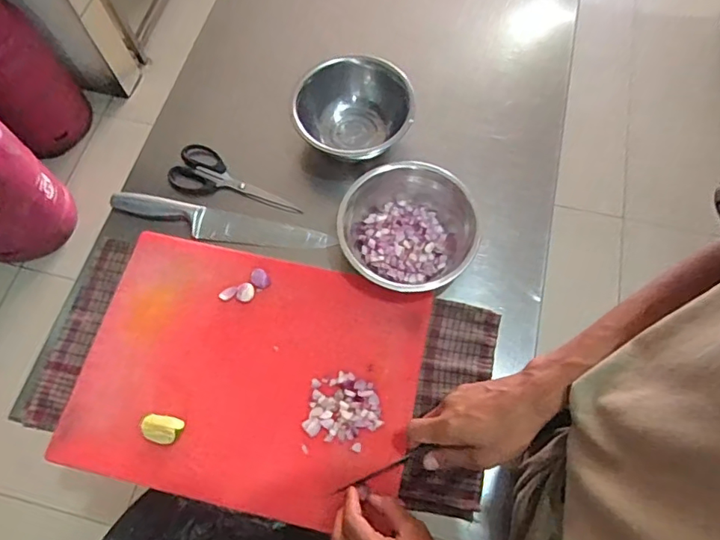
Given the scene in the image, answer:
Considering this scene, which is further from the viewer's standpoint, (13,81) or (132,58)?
(132,58)

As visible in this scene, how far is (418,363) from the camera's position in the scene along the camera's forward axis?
61.6 centimetres

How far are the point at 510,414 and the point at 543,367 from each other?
5.4cm

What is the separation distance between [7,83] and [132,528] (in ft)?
4.577

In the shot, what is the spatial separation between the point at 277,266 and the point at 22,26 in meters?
1.378

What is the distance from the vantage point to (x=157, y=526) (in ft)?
2.668

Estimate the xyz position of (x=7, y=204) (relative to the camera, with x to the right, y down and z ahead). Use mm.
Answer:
(-966, -180, 1418)

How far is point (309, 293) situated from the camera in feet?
2.096

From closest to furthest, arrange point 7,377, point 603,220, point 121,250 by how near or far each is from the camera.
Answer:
point 121,250 → point 7,377 → point 603,220

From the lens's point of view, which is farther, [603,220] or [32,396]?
[603,220]

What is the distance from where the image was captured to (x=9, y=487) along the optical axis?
4.552ft

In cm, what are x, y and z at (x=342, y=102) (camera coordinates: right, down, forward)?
(-2.6, -24.0, 73.9)

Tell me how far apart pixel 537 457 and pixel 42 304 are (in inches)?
59.07

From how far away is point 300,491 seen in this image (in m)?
0.563

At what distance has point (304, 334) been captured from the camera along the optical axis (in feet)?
2.047

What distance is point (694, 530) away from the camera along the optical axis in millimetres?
290

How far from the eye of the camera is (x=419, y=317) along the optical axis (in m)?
0.636

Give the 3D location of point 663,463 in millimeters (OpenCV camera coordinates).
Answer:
(194, 124, 333)

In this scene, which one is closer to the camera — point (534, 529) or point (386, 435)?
point (534, 529)

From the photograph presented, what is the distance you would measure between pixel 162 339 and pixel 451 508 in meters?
0.385

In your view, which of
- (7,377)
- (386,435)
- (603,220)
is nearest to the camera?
(386,435)

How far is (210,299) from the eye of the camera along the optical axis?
0.639 meters

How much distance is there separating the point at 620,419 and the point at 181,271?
0.509 m
